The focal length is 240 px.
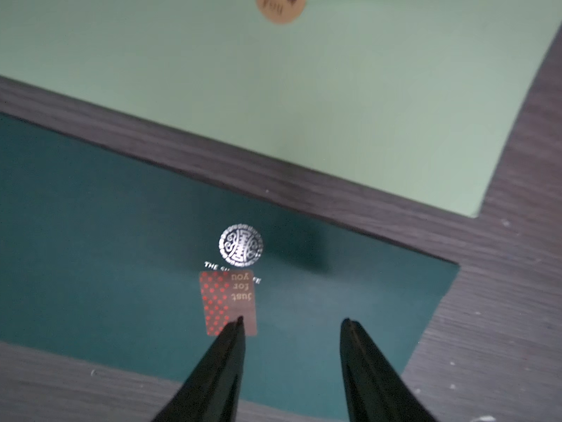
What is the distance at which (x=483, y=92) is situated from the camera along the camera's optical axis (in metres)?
0.095

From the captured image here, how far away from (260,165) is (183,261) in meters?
0.057

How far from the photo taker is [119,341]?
12.7 centimetres

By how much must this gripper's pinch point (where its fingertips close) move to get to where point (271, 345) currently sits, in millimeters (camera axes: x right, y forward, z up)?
(-7, 33, -20)

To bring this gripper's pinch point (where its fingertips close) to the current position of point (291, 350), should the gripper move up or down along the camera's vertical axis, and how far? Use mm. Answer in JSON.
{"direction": "down", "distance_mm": 23}

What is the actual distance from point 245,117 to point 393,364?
0.148 m

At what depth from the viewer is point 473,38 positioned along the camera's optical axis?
0.089m

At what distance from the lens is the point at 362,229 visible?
11.3 centimetres

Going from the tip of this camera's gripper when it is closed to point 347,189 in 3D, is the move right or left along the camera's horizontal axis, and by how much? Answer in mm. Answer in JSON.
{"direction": "right", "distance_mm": 28}

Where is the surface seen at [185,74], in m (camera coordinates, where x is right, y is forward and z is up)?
(-0.037, 0.091, 0.050)

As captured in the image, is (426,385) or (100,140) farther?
(426,385)

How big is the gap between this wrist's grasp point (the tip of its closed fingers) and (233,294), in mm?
37

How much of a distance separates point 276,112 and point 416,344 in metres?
0.138

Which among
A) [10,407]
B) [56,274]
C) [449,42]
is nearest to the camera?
[449,42]

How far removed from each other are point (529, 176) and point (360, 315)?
0.332 ft

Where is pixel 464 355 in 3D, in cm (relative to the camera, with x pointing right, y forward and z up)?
(10.7, 13.6, -7.8)

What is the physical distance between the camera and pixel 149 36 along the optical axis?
8.8cm

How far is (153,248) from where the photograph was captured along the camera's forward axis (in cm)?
11.2

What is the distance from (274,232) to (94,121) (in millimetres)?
86

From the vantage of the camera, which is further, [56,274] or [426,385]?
[426,385]

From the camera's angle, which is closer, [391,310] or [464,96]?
[464,96]

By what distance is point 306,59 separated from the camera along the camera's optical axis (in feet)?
0.298

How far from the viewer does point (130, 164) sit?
0.328ft

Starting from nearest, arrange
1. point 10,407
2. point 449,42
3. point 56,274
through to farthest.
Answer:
1. point 449,42
2. point 56,274
3. point 10,407

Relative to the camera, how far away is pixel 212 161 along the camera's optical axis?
0.103 m

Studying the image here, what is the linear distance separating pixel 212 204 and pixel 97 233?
0.179ft

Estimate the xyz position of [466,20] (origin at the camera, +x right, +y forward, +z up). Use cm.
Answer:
(7.2, 8.8, 6.9)
